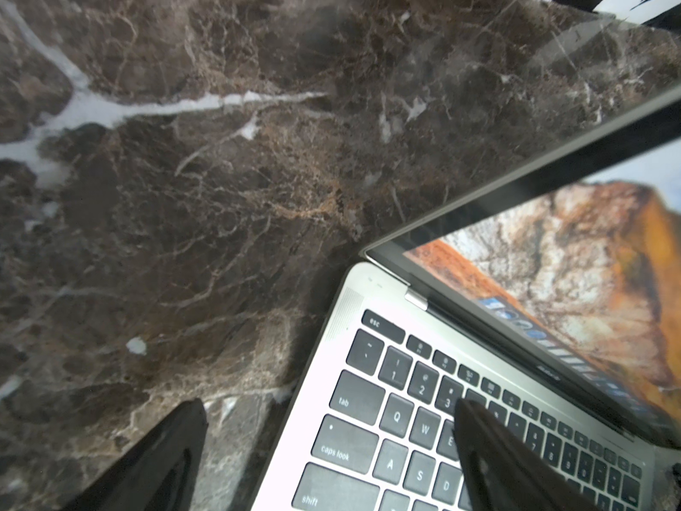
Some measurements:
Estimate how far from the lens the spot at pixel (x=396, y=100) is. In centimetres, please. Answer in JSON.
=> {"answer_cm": 16.6}
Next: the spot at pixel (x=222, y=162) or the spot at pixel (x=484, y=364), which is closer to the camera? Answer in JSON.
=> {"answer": "spot at pixel (x=222, y=162)"}
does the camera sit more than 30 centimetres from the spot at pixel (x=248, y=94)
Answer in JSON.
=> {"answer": false}
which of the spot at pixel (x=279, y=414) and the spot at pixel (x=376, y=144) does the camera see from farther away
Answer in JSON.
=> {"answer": "spot at pixel (x=376, y=144)"}
